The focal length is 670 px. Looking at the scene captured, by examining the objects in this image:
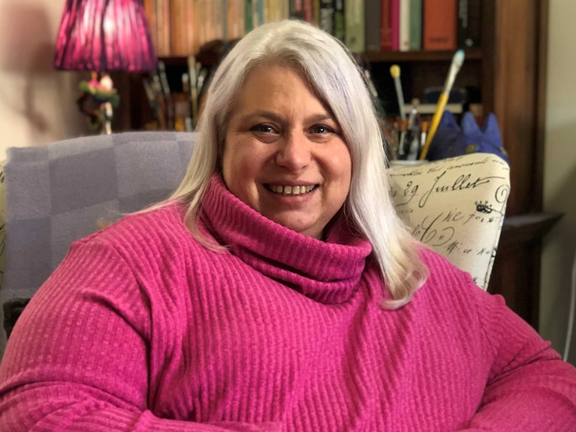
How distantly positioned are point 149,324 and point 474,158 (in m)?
0.68

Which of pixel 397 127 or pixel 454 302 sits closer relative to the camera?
pixel 454 302

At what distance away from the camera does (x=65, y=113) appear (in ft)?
6.68

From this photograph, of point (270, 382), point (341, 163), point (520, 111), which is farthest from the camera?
point (520, 111)

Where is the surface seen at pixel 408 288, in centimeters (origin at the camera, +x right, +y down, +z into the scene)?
(19, 11, 103)

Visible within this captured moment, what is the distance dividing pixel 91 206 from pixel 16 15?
884mm

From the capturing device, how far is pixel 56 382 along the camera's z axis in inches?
29.6

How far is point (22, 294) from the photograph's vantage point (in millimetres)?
1139

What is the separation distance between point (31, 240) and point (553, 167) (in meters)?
1.42

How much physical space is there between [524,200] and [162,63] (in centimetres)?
119

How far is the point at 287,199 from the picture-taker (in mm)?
975

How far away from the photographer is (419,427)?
0.93 meters

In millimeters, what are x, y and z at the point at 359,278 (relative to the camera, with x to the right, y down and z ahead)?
(111, 97, 1035)

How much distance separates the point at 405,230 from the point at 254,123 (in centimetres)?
35

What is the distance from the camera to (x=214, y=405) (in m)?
0.84

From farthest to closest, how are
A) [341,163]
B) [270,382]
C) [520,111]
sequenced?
[520,111] → [341,163] → [270,382]

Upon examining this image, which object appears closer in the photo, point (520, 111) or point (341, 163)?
point (341, 163)

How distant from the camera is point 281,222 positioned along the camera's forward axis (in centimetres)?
98

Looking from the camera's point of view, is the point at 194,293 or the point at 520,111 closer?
the point at 194,293

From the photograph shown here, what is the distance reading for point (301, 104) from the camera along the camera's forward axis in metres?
0.97

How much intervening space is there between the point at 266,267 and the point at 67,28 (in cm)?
114

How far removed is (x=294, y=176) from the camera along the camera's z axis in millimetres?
966

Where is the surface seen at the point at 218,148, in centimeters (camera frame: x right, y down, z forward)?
(-11, -11, 104)
